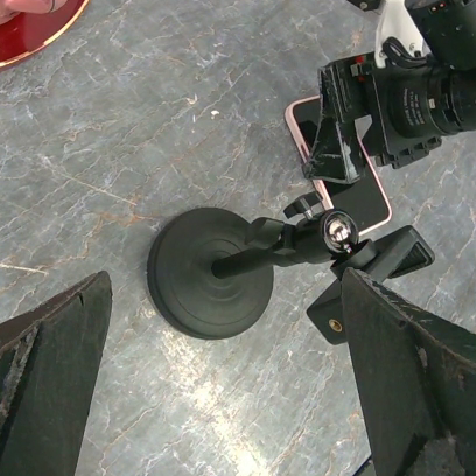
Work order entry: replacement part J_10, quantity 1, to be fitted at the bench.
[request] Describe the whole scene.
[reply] A black stand with a round base and an angled clamp sits on a grey marble-patterned surface. Beside it lies a phone with a pink edge, partly hidden by a black robotic arm reaching in from the upper right. Part of a red dish with a gold rim shows in the top left corner, and two dark gripper fingers come in from the lower edges.
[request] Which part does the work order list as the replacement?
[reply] The work order lists part J_10 as the replacement.
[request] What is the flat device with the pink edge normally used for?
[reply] Making calls and using apps.
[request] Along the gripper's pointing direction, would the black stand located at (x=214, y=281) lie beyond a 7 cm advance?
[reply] Yes
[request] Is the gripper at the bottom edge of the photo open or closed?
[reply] It is open.
